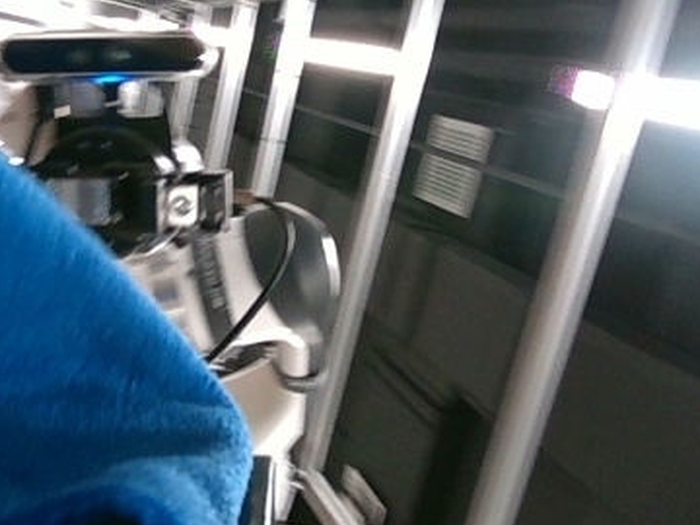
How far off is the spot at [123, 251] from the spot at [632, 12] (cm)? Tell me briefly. Roughly 92.0 centimetres in a straight line.
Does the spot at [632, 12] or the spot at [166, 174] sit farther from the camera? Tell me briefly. The spot at [632, 12] lies farther out.
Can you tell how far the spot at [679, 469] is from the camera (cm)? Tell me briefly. Roughly 254.8 centimetres.
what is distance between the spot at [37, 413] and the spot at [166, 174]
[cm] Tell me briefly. 22.1 centimetres or so.
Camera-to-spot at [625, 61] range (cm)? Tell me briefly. It's about 104.8 centimetres away.
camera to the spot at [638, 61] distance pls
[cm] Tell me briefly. 103.7 centimetres or so.
